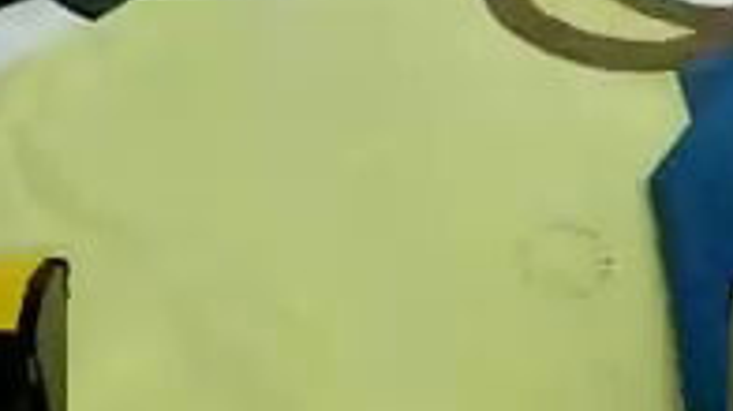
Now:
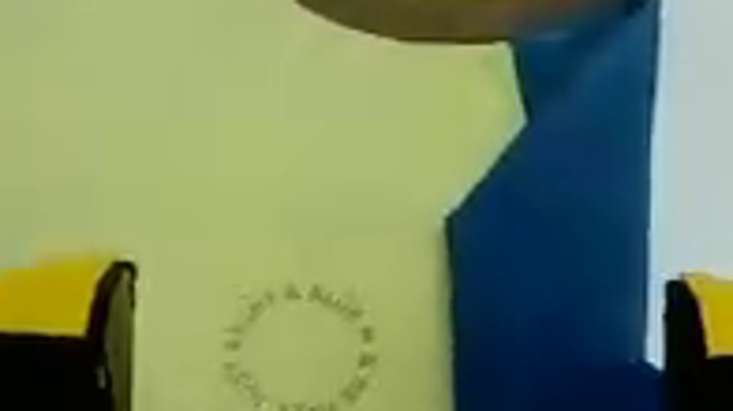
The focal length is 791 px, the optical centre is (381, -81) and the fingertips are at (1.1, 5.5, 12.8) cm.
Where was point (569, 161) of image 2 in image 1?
[718, 146]
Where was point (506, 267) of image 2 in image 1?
[688, 227]
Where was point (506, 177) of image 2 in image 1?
[679, 162]
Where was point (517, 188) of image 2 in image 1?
[687, 172]
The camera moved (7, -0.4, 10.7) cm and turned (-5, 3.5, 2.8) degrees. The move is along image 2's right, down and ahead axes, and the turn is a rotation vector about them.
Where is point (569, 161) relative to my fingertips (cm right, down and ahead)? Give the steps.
In image 1: (718, 146)
Lens distortion: too large to triangulate
Depth by eye ≈ 18.2 cm
Right of the camera ≈ 4.5 cm
Down from the camera ≈ 5.9 cm
Offset = (right, down, depth) - fingertips = (4.5, 5.9, 18.2) - (1.1, 5.5, 12.8) = (3.4, 0.4, 5.4) cm
Between the fingers? no
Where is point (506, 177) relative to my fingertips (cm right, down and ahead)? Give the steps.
In image 1: (679, 162)
Lens distortion: too large to triangulate
Depth by eye ≈ 18.2 cm
Right of the camera ≈ 3.0 cm
Down from the camera ≈ 6.2 cm
Offset = (right, down, depth) - fingertips = (3.0, 6.2, 18.2) - (1.1, 5.5, 12.8) = (1.9, 0.7, 5.4) cm
Between the fingers? no
